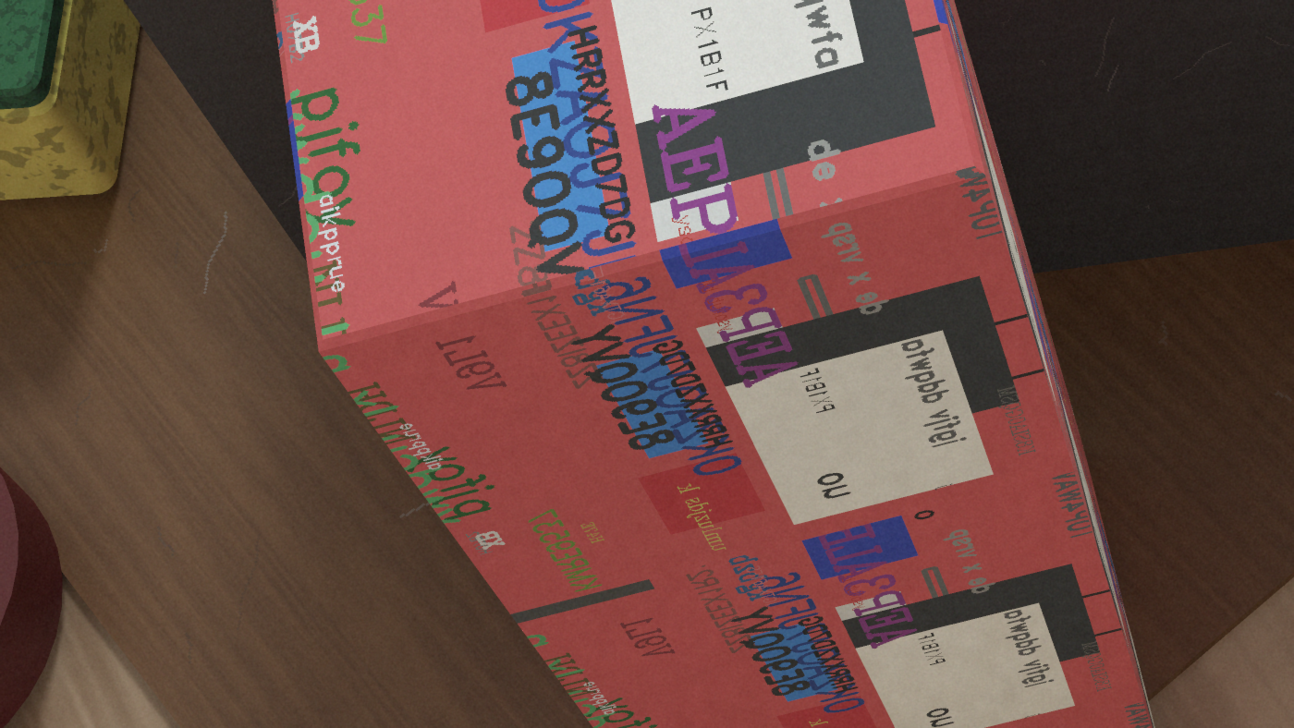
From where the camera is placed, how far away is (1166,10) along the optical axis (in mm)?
482

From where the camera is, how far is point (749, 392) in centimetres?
36.1

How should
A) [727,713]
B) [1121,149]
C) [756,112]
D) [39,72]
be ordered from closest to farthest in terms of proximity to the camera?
[756,112] → [727,713] → [1121,149] → [39,72]

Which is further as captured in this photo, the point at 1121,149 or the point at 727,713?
the point at 1121,149

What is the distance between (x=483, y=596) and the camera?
0.550 metres

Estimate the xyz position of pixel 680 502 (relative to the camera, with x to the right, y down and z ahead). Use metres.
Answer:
(0.004, 0.016, 0.382)

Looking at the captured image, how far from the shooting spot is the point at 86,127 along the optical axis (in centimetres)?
59.0

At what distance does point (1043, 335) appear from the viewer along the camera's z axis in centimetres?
43.1

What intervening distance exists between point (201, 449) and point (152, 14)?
0.119 m

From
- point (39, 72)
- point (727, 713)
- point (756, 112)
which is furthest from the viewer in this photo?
point (39, 72)

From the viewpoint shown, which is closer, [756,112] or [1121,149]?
[756,112]

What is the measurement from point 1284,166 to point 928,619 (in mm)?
135

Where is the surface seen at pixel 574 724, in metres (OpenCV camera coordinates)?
(-0.012, 0.058, 0.536)

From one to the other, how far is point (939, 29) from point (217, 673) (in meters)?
0.256

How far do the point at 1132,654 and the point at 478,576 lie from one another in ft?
0.405

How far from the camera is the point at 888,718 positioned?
450 mm

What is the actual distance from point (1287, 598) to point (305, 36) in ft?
0.740

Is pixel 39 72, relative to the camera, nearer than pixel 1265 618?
No

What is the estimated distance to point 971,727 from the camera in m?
0.458

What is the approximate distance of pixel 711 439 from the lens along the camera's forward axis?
14.55 inches

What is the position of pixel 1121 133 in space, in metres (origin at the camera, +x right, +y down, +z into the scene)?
(0.073, -0.036, 0.512)

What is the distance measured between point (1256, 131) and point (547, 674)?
14.3 cm

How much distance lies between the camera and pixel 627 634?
0.412 meters
